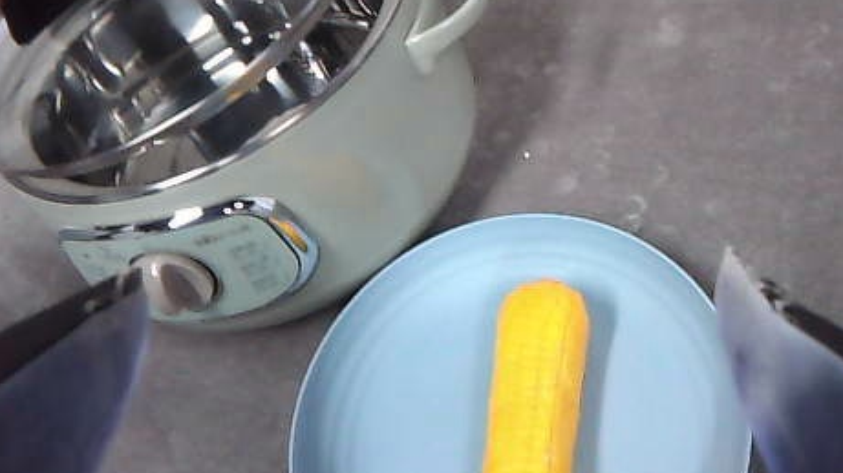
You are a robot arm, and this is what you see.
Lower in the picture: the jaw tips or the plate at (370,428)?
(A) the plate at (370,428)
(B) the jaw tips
A
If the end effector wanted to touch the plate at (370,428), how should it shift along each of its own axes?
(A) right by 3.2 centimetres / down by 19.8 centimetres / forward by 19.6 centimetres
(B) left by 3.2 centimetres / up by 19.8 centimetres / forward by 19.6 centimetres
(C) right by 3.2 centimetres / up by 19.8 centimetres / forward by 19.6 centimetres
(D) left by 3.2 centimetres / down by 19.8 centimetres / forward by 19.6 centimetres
D
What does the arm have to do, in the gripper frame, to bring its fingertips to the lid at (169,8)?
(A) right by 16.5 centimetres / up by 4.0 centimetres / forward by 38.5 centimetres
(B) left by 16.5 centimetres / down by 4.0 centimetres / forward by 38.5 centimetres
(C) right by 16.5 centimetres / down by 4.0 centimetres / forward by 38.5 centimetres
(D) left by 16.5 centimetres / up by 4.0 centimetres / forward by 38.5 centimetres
B
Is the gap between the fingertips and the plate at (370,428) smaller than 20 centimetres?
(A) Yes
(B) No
B
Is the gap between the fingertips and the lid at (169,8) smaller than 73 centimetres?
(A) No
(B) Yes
B
